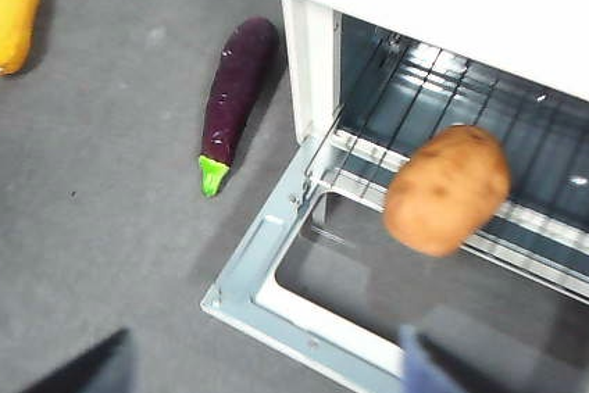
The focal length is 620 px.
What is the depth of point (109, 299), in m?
0.49
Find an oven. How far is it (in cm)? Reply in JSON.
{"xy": [441, 10], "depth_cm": 33.0}
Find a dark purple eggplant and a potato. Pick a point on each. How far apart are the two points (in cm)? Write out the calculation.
Dark purple eggplant: at (249, 50), depth ≈ 52.9 cm
Potato: at (453, 184), depth ≈ 36.2 cm
Difference across the image ≈ 17.6 cm
Depth difference = 52.9 - 36.2 = 16.7 cm
Straight-line distance = sqrt(difference across the image^2 + depth difference^2) = sqrt(17.6^2 + 16.7^2) = 24.3 cm
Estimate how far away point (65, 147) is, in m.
0.54
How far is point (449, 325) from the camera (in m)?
0.47
